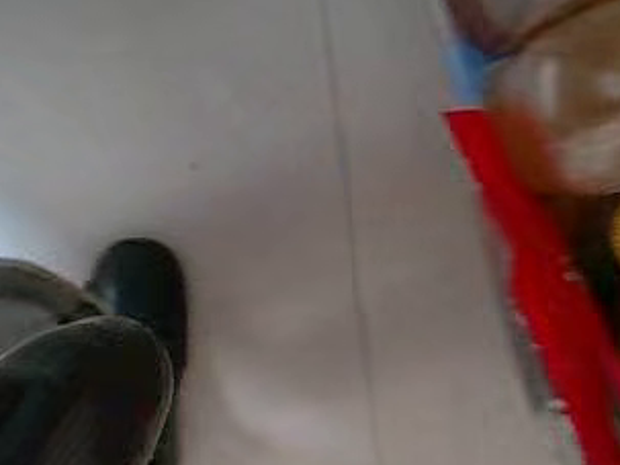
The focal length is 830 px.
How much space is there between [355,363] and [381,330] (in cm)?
3.4

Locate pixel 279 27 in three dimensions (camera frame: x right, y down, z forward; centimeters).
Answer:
(-2.2, -15.4, 62.3)

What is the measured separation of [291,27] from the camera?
62.3cm

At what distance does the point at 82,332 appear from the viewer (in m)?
0.092

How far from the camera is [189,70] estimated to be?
63.0cm

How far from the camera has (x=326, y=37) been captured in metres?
0.621

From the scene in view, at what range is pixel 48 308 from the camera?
30.7 cm

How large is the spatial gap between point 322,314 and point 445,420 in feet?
0.440

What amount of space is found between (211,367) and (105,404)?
580 millimetres

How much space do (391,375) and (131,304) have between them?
21.1cm

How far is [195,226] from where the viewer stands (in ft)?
2.101

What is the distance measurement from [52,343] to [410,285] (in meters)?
0.565

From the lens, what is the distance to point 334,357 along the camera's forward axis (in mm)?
649

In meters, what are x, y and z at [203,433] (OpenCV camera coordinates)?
(-0.086, 0.163, 0.659)

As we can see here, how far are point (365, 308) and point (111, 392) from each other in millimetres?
564

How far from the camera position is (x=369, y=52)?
24.55 inches

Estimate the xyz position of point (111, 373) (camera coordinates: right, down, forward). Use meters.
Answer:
(-0.021, 0.015, 0.087)

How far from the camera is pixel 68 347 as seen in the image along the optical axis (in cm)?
8.5
